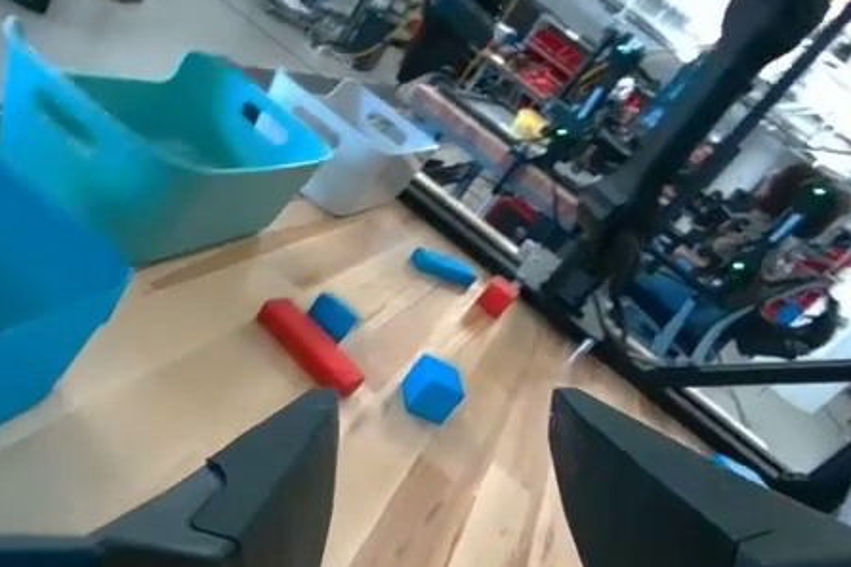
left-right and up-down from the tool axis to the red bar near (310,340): left 3 inches, down 4 inches
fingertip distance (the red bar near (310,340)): 11 inches
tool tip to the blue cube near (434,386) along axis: 10 inches
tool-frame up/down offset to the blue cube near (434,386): down 5 inches
